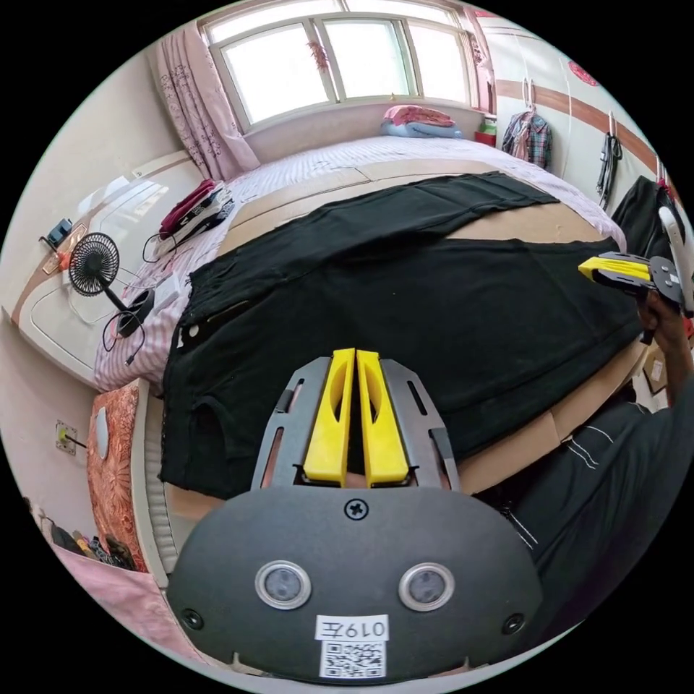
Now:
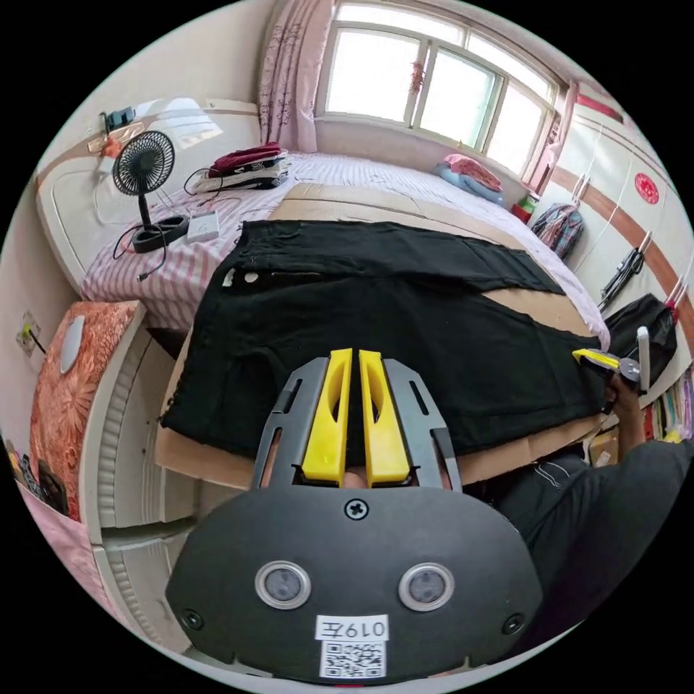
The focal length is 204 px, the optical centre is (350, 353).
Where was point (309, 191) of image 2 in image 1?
[250, 210]
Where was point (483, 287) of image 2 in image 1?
[446, 229]
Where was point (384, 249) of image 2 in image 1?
[318, 238]
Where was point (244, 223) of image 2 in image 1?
[190, 274]
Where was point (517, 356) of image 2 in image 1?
[512, 299]
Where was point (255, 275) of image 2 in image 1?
[196, 328]
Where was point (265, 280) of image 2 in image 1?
[206, 328]
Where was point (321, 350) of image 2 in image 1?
[253, 383]
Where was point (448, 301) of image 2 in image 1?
[396, 264]
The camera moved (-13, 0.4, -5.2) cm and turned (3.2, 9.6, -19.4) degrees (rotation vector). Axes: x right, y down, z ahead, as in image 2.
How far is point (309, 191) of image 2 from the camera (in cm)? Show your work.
Same point in image 1: (250, 210)
Lens distortion: too large to triangulate
Estimated depth ~ 68.2 cm
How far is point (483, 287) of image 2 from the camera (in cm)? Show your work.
Same point in image 1: (446, 229)
Lens distortion: too large to triangulate
Estimated depth ~ 42.1 cm
